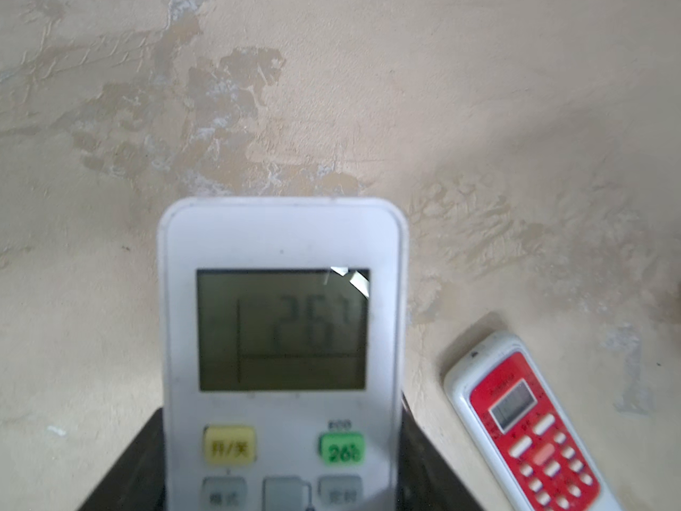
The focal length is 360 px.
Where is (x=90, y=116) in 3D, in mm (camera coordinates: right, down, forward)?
(-137, -71, 170)

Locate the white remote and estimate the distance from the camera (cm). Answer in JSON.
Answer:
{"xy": [281, 336], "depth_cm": 7.9}

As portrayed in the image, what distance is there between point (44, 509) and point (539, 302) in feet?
1.00

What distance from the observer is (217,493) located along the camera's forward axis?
0.08 metres

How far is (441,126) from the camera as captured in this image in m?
0.24

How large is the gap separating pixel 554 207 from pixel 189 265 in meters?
0.26

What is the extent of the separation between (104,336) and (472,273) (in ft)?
0.72

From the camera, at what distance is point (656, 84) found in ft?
0.96

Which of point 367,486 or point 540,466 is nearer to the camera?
point 367,486

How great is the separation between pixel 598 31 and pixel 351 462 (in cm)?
32.5

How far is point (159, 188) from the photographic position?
0.18m

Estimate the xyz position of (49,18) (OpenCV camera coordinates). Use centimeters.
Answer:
(-16.0, -12.2, 16.3)

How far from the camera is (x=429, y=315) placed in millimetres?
235

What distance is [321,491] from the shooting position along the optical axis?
86 mm

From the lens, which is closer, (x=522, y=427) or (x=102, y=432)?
(x=102, y=432)

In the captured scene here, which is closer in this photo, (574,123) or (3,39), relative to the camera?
(3,39)

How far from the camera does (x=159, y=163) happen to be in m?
0.18

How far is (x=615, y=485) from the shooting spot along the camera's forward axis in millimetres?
276
